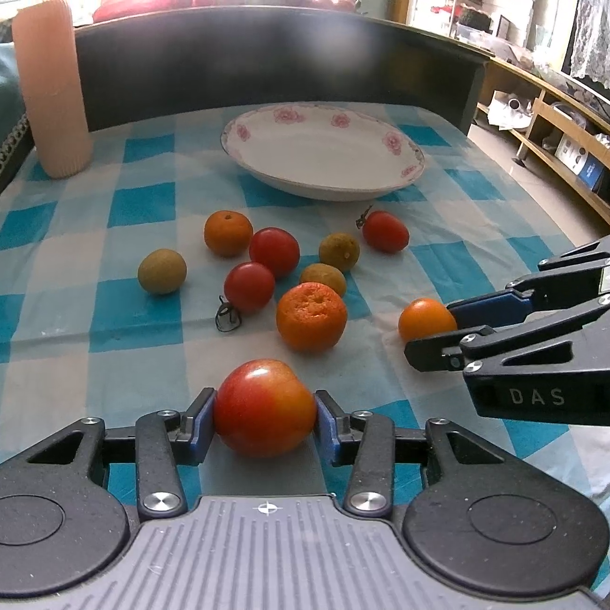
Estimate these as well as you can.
**If the arm was aimed at the red-and-yellow apple at [263, 408] but stopped at the tall pink cylinder at [52, 88], on which side of its target did it miss, right or left?**
left

**If you scanned the image starting at its right edge, which would you reach last, the tall pink cylinder at [52, 88] or the red-and-yellow apple at [263, 408]?**
the tall pink cylinder

**Sweeping your gaze down the frame from its upper edge, which would you notice first, the red-and-yellow apple at [263, 408] or the tall pink cylinder at [52, 88]?**
the tall pink cylinder

